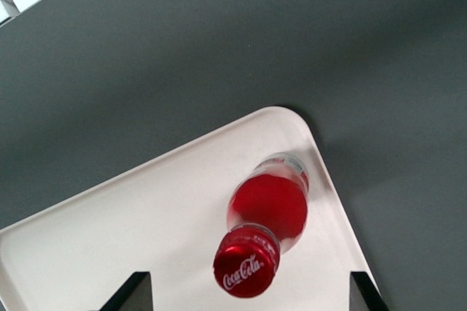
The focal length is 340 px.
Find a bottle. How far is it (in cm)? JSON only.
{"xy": [267, 208], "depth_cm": 19.4}
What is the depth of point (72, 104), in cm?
32.5
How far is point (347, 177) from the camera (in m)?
0.31
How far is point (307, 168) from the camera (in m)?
0.31
